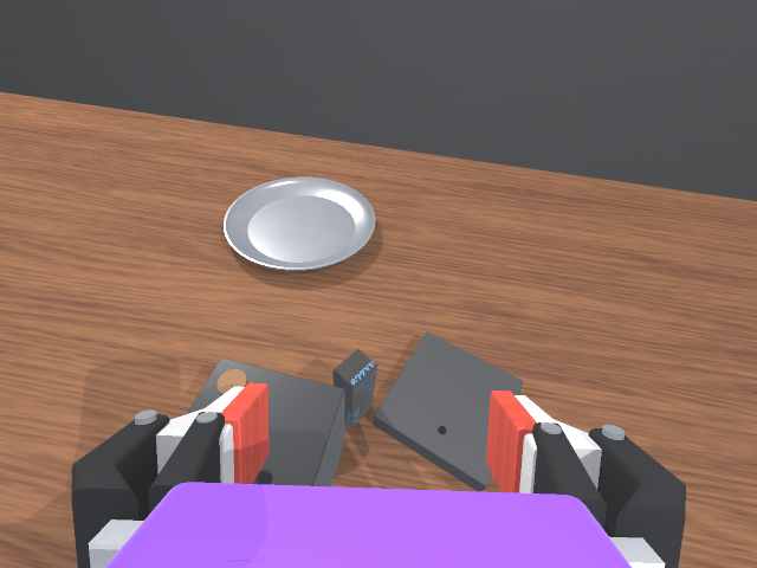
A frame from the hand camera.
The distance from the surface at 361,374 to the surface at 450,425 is 3 inches.
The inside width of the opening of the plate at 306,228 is 5 inches.
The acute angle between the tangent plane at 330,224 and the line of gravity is 90°.
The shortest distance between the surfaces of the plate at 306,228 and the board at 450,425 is 4 inches.
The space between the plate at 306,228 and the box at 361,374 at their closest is 4 inches.
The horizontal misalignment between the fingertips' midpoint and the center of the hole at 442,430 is 2 inches.
